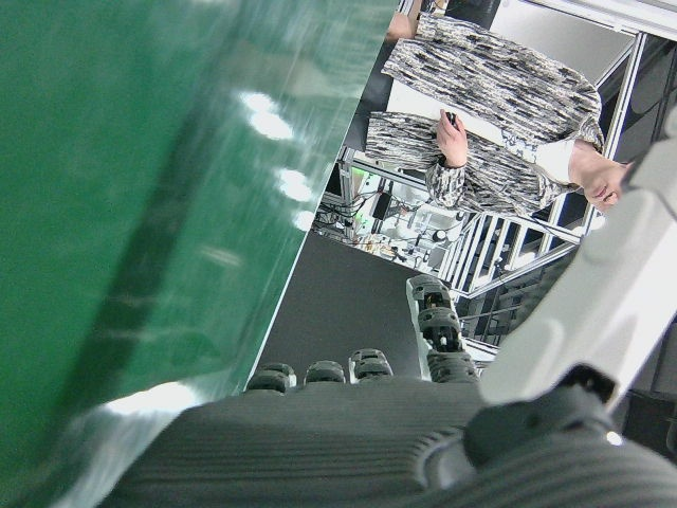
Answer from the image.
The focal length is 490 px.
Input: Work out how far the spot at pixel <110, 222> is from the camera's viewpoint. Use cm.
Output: Around 9.2 cm.
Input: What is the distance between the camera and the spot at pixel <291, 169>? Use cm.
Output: The spot at pixel <291, 169> sits about 21.3 cm away.
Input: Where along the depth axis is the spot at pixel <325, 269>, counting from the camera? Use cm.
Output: It's about 62.0 cm away.
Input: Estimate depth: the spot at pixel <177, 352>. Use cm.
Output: It's about 15.5 cm away.
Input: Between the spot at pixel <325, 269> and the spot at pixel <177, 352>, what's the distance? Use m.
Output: It comes to 0.466 m.
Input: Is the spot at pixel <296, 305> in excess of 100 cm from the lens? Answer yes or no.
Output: No.
